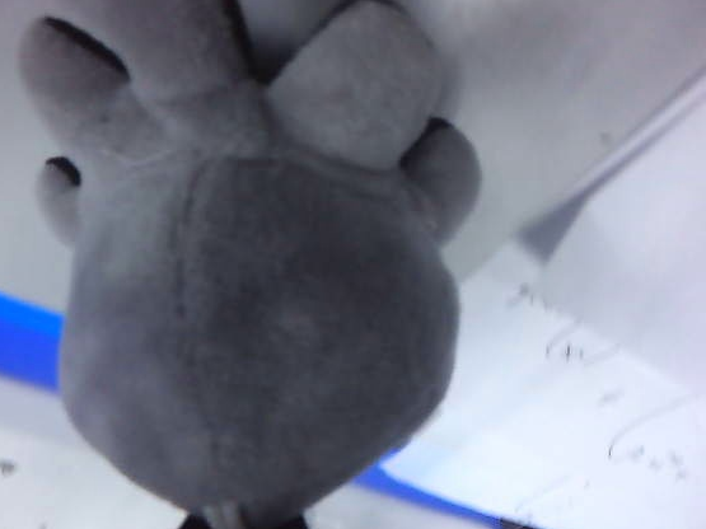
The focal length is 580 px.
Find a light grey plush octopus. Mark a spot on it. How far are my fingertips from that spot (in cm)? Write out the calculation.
Where the fingertips would meet: pixel (252, 454), depth ≈ 9.6 cm
Light grey plush octopus: pixel (255, 294), depth ≈ 7.2 cm
Forward = object depth - fingertip depth = 7.2 - 9.6 = -2.4 cm
Right of the fingertips ≈ 0.3 cm
Down from the fingertips ≈ -2.9 cm
Straight-line distance = sqrt(forward^2 + right^2 + down^2) = sqrt((-2.4)^2 + 0.3^2 + (-2.9)^2) = 3.8 cm
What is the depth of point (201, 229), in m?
0.074
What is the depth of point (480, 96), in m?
0.112
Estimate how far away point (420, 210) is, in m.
0.091
